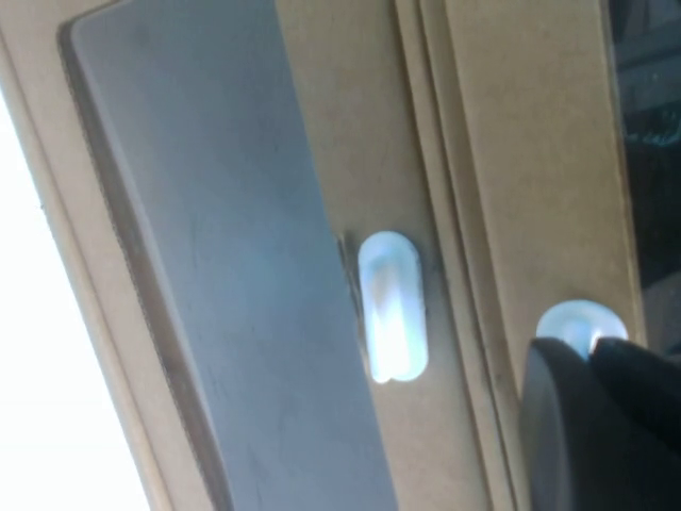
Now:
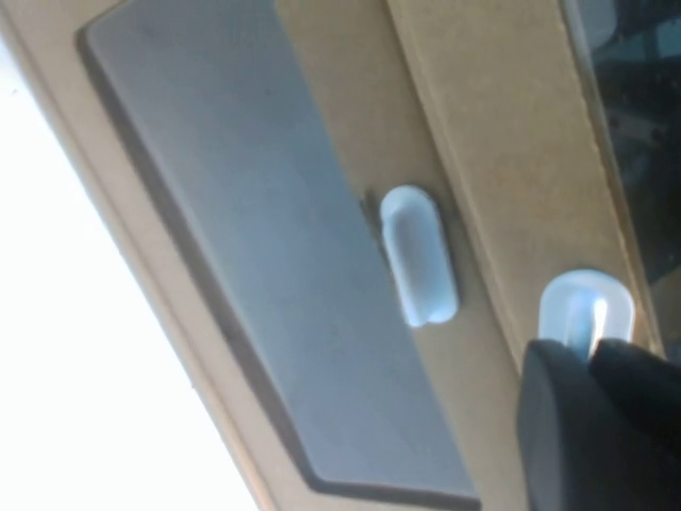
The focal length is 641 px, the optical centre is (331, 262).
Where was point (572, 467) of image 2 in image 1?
on the gripper
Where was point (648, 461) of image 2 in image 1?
on the gripper
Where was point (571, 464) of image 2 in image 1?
on the gripper
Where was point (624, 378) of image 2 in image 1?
on the gripper
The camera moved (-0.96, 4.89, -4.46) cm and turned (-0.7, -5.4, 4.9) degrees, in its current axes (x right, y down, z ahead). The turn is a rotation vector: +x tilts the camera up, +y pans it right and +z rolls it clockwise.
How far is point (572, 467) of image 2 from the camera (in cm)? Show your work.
Same point in image 1: it moves with the camera, so can't triangulate
Estimated depth ≈ 4.7 cm
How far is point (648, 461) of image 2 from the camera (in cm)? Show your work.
Same point in image 1: it moves with the camera, so can't triangulate
Estimated depth ≈ 4.5 cm
